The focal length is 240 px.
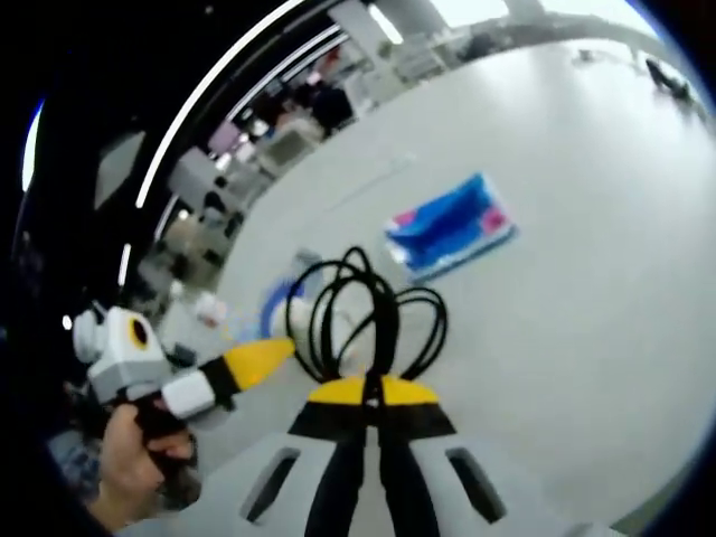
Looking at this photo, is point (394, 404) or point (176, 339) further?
point (176, 339)

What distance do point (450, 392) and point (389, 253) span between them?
0.185 m

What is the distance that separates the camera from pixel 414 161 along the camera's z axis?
0.393 m

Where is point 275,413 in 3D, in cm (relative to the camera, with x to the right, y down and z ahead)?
(-12.6, 19.1, 26.5)

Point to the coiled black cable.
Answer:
(364, 313)

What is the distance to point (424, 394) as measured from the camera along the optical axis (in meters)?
0.087

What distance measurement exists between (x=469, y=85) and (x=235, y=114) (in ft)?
17.650

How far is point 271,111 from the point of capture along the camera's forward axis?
2.404m

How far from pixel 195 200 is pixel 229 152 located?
1.826 meters

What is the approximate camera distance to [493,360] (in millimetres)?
165

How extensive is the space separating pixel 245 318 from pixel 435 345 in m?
0.413

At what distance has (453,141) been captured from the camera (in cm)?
36.0

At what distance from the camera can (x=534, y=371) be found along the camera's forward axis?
139 millimetres

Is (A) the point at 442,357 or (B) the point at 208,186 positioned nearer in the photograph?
(A) the point at 442,357

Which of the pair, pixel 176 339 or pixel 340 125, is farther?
pixel 340 125

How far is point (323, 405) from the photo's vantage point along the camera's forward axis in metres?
0.076

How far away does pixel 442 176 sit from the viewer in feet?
1.070

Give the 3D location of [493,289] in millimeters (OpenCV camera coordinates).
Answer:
(116, 15, 197)

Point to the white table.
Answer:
(582, 257)
